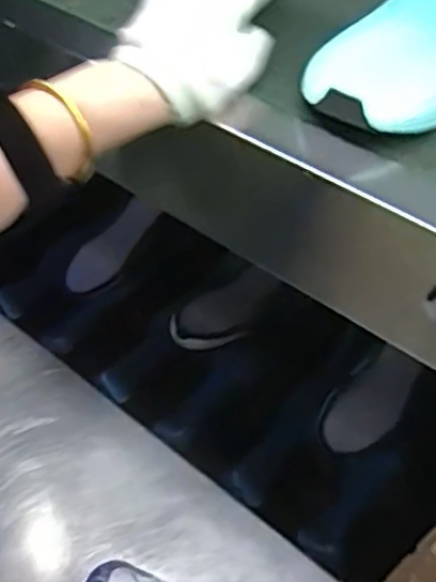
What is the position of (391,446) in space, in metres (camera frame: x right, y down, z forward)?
(0.179, 0.163, 0.767)

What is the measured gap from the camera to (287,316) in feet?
2.716

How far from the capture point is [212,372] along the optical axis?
81.8 centimetres

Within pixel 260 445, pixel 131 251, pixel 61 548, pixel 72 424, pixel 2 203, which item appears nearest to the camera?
pixel 2 203

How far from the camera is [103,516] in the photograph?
2.176ft

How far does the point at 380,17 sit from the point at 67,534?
0.519 metres

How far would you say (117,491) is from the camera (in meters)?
0.679

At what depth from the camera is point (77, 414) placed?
0.722m

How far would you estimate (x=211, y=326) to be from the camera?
79.0 cm

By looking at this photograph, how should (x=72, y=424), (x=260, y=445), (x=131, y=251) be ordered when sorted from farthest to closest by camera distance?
(x=131, y=251)
(x=260, y=445)
(x=72, y=424)

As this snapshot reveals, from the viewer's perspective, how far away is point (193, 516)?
67.3cm

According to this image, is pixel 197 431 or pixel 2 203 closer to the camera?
pixel 2 203

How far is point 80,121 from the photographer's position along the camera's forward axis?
358 millimetres

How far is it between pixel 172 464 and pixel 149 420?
102mm

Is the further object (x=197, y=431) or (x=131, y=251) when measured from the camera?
(x=131, y=251)

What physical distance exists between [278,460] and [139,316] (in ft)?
0.772

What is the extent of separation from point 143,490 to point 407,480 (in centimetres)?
27.0

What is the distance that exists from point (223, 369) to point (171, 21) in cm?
48.8

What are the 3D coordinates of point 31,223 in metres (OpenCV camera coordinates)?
(-0.253, -0.091, 0.891)

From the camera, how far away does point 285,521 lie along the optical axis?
2.453ft

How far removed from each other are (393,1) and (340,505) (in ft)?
1.646

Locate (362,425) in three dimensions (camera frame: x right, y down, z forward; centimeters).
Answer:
(15.4, 14.5, 78.7)

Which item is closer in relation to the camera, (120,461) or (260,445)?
(120,461)
